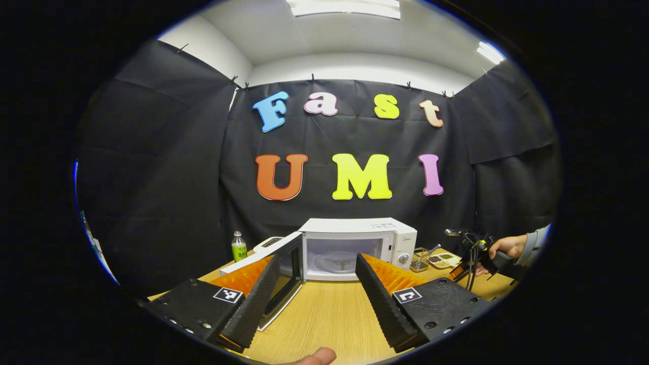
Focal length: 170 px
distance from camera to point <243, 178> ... 866 millimeters.
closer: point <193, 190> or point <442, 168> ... Point <193, 190>.
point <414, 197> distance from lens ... 825 millimeters.
